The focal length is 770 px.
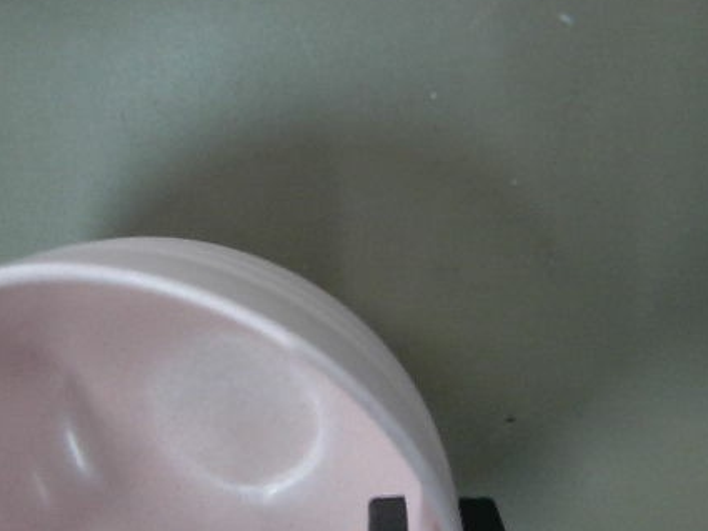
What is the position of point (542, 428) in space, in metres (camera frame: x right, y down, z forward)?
(0.044, 0.038, 0.177)

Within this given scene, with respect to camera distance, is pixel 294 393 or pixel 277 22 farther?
pixel 294 393

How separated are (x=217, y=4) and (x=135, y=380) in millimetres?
89

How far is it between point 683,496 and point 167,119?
0.475 ft

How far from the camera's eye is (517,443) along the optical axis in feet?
0.590

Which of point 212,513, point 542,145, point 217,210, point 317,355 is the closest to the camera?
point 317,355

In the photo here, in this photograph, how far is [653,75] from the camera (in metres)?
0.142

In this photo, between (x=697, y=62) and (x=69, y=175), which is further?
(x=69, y=175)

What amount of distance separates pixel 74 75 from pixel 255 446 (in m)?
0.095

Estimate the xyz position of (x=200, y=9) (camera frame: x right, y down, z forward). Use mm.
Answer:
(-31, -51, 154)

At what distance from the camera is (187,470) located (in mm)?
194

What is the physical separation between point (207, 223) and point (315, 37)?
49 mm

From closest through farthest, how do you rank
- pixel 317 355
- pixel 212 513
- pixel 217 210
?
pixel 317 355 → pixel 217 210 → pixel 212 513

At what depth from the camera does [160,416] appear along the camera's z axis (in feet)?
0.622

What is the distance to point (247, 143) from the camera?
164mm

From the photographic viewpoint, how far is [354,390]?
129 millimetres

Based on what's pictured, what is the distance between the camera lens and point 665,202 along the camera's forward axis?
0.151m

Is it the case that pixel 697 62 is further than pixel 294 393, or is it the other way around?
pixel 294 393

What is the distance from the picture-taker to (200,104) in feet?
0.533

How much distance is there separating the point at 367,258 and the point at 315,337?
0.038m

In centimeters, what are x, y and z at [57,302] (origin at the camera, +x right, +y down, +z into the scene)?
(-6.3, 0.8, 16.6)

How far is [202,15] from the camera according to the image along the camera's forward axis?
0.155m

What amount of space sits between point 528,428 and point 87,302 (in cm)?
10.3
